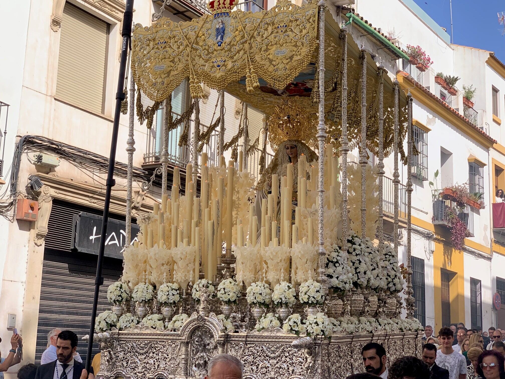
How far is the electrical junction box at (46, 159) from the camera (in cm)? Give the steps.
Edges: (33, 156), (59, 162)
Physical size ≈ 37.2 cm
Apparent size = √((59 - 33)² + (162 - 156)²) = 27 px
Focal length ≈ 710 px
Depth = focal length · physical size / apparent size = 710 · 37.2 / 27 = 978.2 cm
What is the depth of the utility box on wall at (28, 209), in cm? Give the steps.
Edges: (16, 209), (38, 209)
Physical size ≈ 29.2 cm
Apparent size = 38 - 16 = 22 px
Depth = focal length · physical size / apparent size = 710 · 29.2 / 22 = 942.4 cm
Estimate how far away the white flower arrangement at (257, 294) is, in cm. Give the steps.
Edges: (246, 293), (271, 293)
Physical size ≈ 21.7 cm
Apparent size = 271 - 246 = 25 px
Depth = focal length · physical size / apparent size = 710 · 21.7 / 25 = 616.3 cm
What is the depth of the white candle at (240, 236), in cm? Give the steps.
Edges: (240, 224), (240, 246)
Physical size ≈ 20.6 cm
Apparent size = 246 - 224 = 22 px
Depth = focal length · physical size / apparent size = 710 · 20.6 / 22 = 664.8 cm
